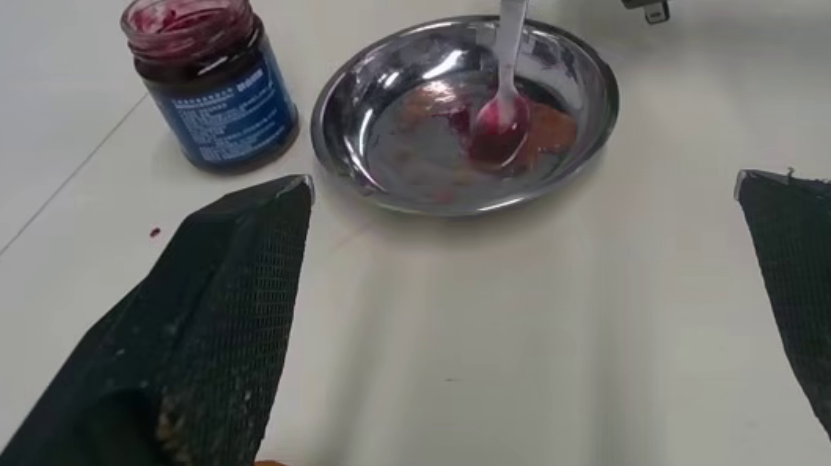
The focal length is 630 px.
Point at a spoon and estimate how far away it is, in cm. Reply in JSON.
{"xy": [498, 134], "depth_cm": 29.2}
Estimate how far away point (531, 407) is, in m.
0.204
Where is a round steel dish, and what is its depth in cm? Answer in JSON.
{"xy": [390, 118], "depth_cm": 31.5}
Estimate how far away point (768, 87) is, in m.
0.308
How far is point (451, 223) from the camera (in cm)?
26.6
